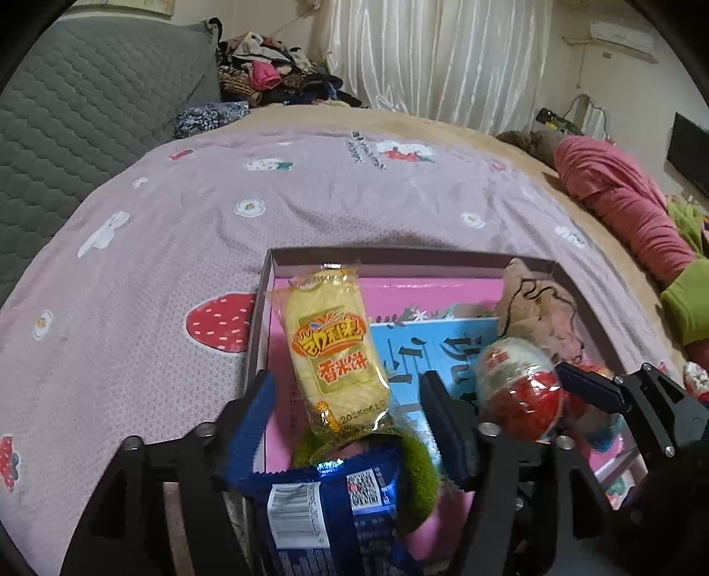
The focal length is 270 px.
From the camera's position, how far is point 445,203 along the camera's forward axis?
0.339 m

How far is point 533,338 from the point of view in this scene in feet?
0.511

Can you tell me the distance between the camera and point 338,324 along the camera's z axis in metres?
0.134

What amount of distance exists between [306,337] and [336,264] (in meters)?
0.100

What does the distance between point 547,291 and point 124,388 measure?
322 mm

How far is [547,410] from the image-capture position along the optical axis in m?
0.113

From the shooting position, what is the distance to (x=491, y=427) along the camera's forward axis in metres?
0.075

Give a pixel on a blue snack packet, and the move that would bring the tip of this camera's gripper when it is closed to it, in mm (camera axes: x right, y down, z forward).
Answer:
[319,501], offset (-11, 40, -47)

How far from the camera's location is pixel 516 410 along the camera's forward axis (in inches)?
4.71

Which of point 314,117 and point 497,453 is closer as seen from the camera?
point 497,453

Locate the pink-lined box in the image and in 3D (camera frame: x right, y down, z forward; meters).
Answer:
[398, 255], at (0.040, -0.040, 0.225)

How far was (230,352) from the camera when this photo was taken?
6.85 inches

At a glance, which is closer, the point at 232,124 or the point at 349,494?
the point at 349,494

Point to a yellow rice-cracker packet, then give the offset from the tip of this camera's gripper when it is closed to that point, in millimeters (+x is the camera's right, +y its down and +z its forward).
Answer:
(333, 350), offset (-8, -13, -4)

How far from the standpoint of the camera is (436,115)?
6.286 ft

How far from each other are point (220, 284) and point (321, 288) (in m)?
0.114

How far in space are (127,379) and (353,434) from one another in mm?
162

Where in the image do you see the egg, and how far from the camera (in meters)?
(518, 386), 0.123 meters

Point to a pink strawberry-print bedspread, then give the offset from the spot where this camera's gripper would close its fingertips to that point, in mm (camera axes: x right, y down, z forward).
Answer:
(177,231), offset (-189, -114, 119)

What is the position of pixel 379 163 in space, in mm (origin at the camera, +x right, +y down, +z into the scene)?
(49, -240, 426)

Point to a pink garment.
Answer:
(620, 208)

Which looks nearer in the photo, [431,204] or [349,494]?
[349,494]

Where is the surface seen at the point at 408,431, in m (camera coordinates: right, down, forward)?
(0.027, 0.060, 0.116)
